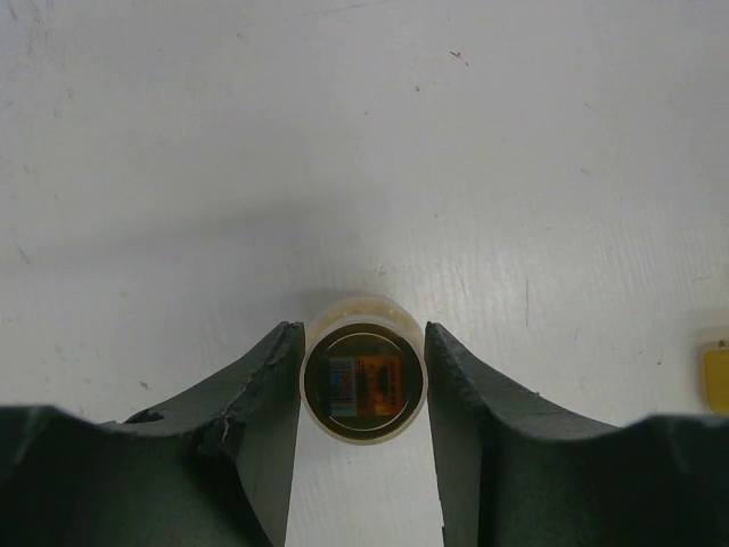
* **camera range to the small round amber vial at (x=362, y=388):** 13.6 cm
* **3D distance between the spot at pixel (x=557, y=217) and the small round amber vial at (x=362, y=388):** 15.5 cm
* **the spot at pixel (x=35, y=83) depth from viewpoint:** 22.9 cm
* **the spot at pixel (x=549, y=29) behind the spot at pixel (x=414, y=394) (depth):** 9.7 cm
